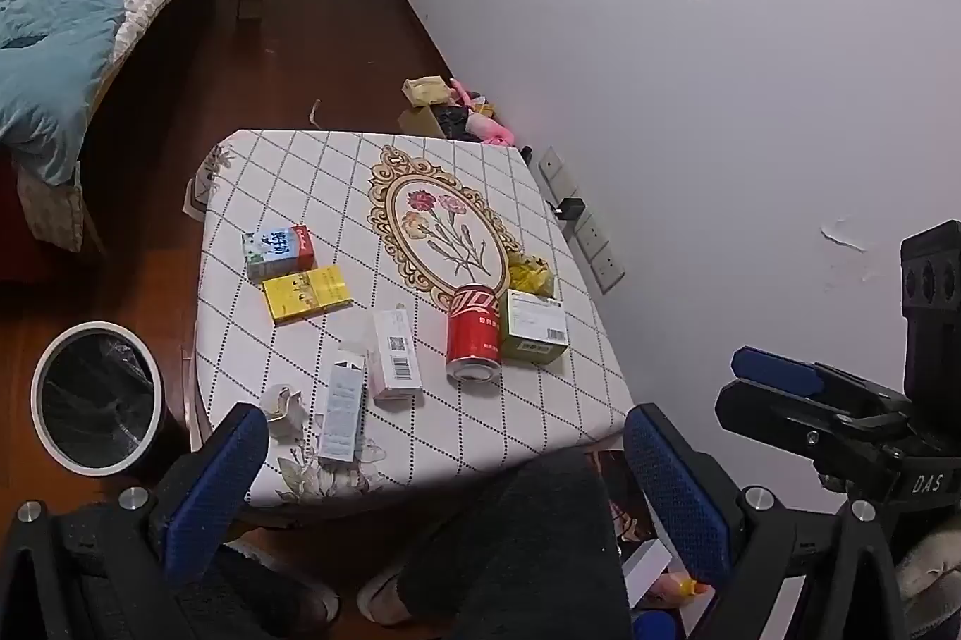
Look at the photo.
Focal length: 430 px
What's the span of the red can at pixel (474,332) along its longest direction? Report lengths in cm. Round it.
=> approx. 12 cm
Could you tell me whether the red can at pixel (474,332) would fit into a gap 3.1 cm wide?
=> no
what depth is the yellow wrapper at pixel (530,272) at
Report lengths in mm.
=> approx. 579 mm
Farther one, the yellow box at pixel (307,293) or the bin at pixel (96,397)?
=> the bin
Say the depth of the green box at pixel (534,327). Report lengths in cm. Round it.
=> approx. 53 cm
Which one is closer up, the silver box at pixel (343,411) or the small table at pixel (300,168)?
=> the silver box
